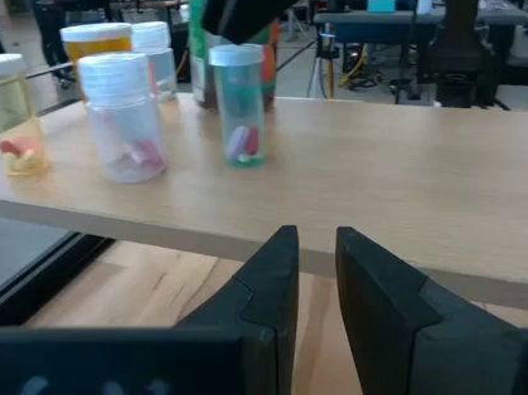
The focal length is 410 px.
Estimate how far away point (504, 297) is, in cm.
13.6
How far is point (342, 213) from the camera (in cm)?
17.6
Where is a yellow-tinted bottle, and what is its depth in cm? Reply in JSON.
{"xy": [6, 112], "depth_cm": 21.1}
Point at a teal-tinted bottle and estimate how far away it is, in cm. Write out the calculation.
Position in the image: (237, 112)
Edges: (218, 106), (262, 105)
Size in the image = sqrt((262 - 218)^2 + (106 - 105)^2) = 44 px
True size: about 2.3 cm
Distance from the camera = focal length * true size / size in the image = 410 * 2.3 / 44 = 21.4 cm
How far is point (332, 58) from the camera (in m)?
1.05
